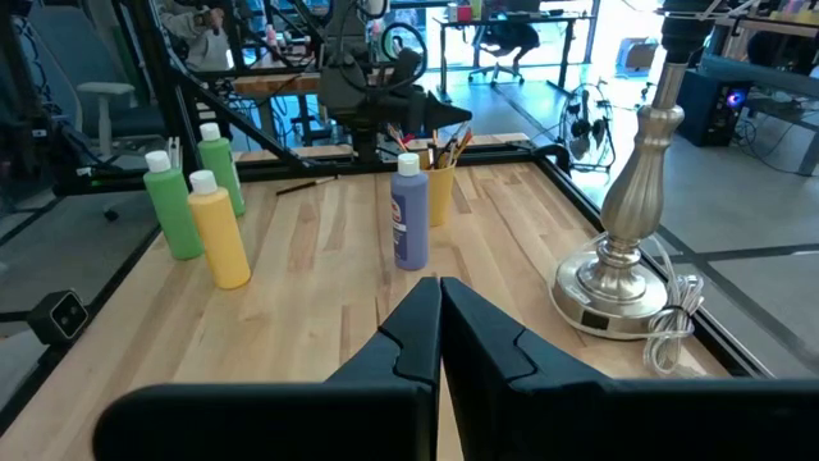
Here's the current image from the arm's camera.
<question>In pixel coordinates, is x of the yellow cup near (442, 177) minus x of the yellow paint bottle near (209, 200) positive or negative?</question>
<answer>Positive.</answer>
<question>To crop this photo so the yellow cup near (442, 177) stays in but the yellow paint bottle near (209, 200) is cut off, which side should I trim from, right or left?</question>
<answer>Left.</answer>
